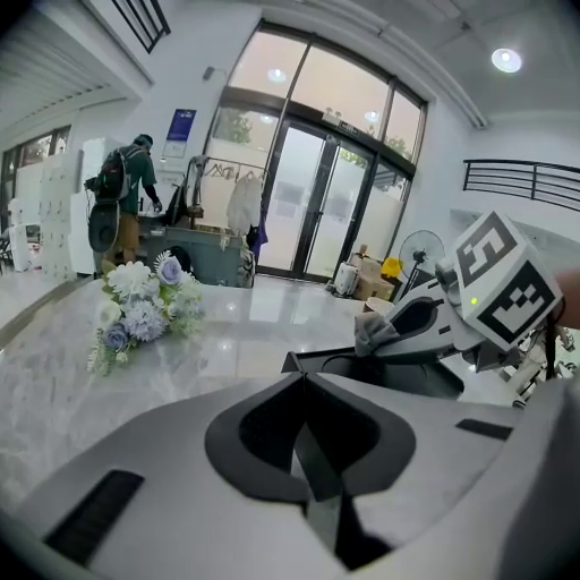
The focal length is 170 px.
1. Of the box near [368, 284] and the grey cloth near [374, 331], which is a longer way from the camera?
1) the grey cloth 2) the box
2
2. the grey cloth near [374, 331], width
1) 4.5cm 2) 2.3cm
1
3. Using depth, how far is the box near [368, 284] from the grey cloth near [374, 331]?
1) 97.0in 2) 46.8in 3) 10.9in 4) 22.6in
1
